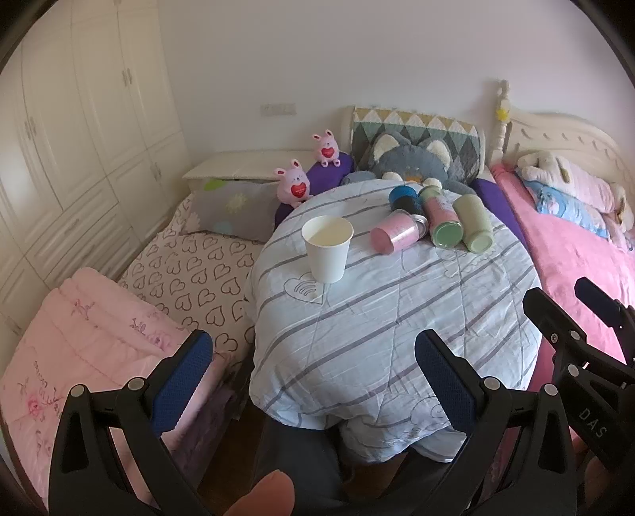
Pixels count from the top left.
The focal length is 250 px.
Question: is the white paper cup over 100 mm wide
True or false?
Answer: false

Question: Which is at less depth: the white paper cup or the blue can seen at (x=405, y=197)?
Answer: white paper cup

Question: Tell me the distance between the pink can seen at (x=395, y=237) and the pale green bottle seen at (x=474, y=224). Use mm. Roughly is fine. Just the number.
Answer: 168

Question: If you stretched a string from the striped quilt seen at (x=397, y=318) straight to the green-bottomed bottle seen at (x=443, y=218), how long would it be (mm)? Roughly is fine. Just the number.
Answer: 204

